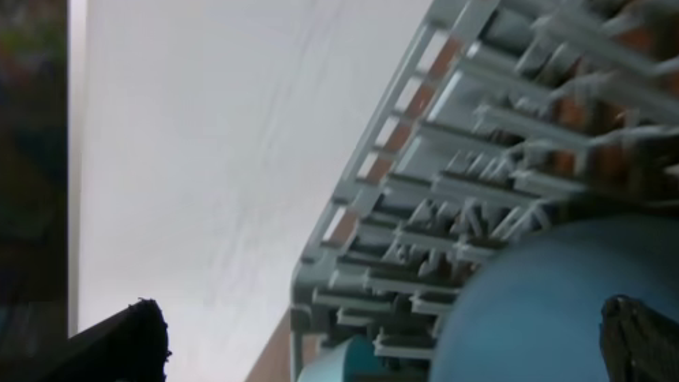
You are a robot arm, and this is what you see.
Is it the point at [543, 68] or the point at [468, 120] that's farther from the camera?
[A] the point at [468, 120]
[B] the point at [543, 68]
=> A
I want to know how far the point at [27, 135] is from the point at [231, 191].
[A] 153.7 centimetres
[B] 266.9 centimetres
=> A
Work out how far the point at [666, 360] is from the camera's viewpoint.
[A] 4.5 centimetres
[B] 7.1 centimetres
=> B
Work out how far the point at [581, 139] is from the camera's viewpoint.
[A] 25.3 centimetres
[B] 13.9 centimetres
[C] 7.6 centimetres
=> A
For my depth test, please say which of the point at [633, 203] and the point at [27, 135] is the farther object.
[A] the point at [27, 135]
[B] the point at [633, 203]
=> A
